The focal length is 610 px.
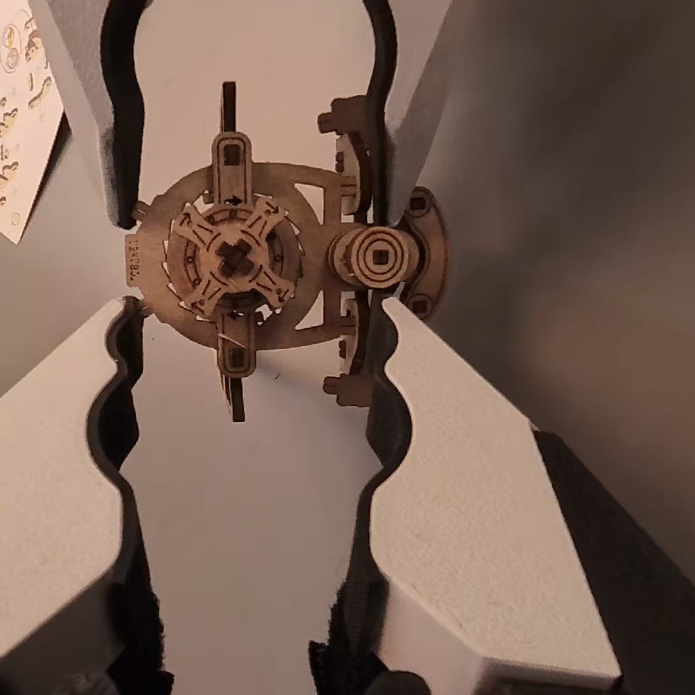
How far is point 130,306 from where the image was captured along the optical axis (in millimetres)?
121

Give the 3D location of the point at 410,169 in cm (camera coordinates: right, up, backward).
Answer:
(1.1, 3.7, -13.2)

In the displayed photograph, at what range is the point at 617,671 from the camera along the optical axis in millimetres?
66

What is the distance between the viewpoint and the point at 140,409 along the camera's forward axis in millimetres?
224

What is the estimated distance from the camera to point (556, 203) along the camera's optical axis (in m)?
0.171

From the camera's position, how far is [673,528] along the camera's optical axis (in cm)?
14.9

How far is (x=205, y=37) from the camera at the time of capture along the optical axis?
0.782 ft

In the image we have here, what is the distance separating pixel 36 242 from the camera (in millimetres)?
269

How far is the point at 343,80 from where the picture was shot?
207mm

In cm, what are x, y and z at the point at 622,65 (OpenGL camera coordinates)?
(6.7, 7.2, -17.0)

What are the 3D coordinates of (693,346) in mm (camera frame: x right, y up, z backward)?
(76, 0, -153)

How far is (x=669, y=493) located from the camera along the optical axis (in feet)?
0.493
